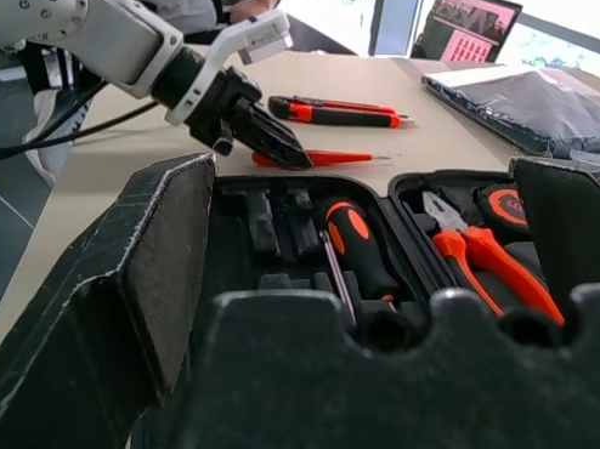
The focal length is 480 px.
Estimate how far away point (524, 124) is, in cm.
52.7
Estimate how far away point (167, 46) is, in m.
0.33
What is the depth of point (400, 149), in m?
0.48
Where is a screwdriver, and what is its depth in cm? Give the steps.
Pixel: (354, 242)
Endpoints: (344, 260), (377, 242)
Apparent span = √((377 − 344)² + (260 − 242)²) = 38 px
Real span ≈ 2.4 cm
Distance = focal length × real span / apparent span = 480 × 2.4 / 38 = 30.3 cm
